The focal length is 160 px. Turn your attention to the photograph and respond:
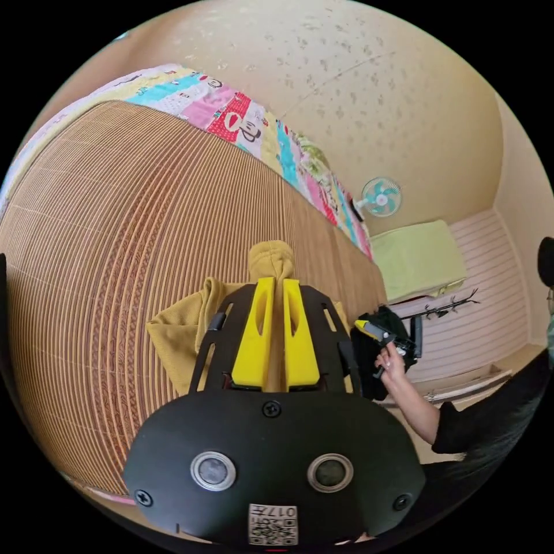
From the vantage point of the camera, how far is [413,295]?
87.60 inches

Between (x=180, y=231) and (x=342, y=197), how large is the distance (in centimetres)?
148.3

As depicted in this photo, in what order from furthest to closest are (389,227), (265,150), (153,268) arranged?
(389,227), (265,150), (153,268)

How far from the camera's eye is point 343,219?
3.772ft

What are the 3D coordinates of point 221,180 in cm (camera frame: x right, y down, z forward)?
(-17.4, -30.1, 40.5)

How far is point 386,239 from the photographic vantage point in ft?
7.79

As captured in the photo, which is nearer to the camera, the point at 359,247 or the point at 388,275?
the point at 359,247

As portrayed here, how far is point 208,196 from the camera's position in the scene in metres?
0.36

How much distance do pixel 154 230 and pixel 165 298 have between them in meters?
0.14

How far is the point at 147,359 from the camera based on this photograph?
20.2 centimetres

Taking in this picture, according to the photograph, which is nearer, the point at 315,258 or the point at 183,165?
the point at 183,165

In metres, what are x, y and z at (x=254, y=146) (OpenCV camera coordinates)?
(-0.116, -0.615, 0.574)

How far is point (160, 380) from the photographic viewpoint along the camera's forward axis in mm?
204

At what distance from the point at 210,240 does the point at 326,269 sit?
500 mm

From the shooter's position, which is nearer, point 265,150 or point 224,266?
point 224,266

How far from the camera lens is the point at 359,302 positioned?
0.89 m

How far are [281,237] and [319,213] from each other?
16.92 inches

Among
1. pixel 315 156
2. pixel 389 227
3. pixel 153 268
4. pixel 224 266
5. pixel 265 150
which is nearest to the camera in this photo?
pixel 153 268

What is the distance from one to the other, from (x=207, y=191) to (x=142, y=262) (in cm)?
24.9

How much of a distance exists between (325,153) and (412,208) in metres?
1.60

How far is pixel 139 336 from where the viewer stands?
0.20 metres

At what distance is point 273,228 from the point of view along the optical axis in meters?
0.50

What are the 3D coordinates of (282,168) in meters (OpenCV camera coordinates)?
(0.009, -0.564, 0.684)
